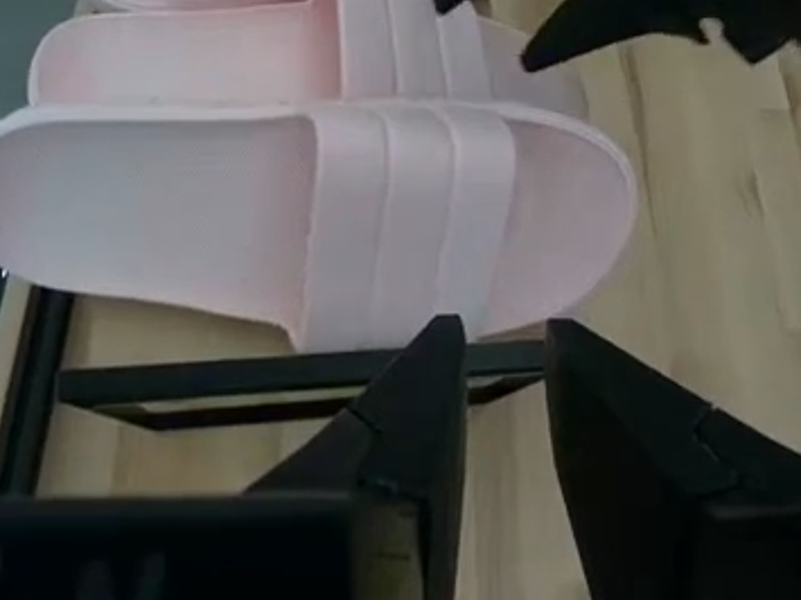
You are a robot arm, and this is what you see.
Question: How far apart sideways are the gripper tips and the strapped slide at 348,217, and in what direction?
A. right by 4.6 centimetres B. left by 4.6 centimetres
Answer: B. left by 4.6 centimetres

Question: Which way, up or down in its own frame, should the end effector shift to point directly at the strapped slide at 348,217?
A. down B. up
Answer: A. down

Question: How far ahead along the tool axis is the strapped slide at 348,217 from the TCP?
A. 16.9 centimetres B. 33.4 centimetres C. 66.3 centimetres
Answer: A. 16.9 centimetres

